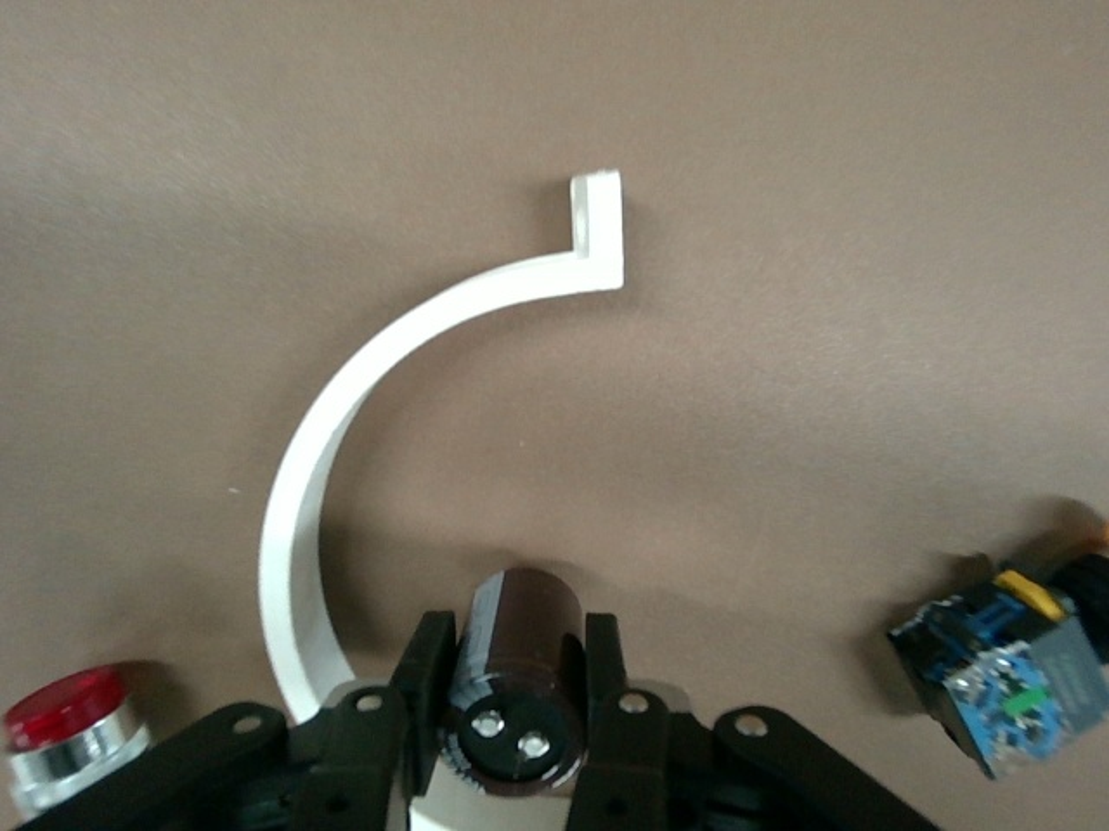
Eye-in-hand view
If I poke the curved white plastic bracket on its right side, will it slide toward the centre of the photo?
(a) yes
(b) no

b

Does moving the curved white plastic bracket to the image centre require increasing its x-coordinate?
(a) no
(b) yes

b

